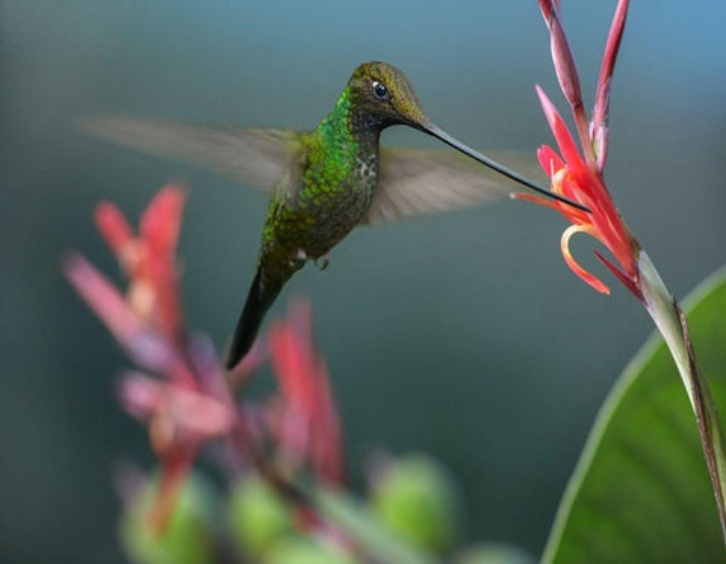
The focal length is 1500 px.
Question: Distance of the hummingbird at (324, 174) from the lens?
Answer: approx. 51.3 centimeters

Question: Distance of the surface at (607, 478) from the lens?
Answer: approx. 65.7 centimeters

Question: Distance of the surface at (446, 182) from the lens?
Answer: approx. 51.9 centimeters

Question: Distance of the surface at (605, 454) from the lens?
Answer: approx. 65.6 centimeters

